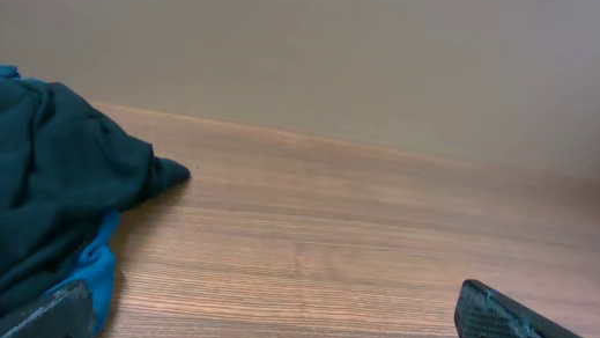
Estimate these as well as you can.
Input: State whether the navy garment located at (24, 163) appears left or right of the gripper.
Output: left
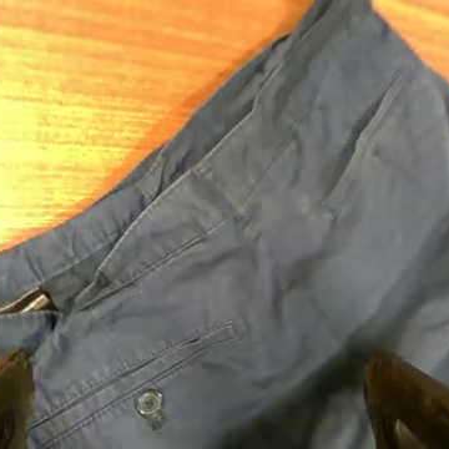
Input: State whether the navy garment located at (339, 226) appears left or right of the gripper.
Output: right
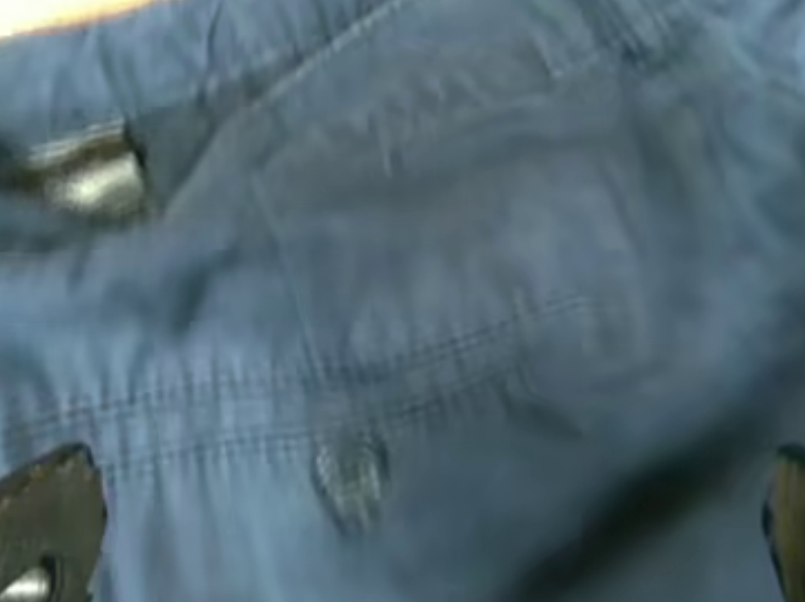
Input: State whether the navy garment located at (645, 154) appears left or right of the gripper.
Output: right
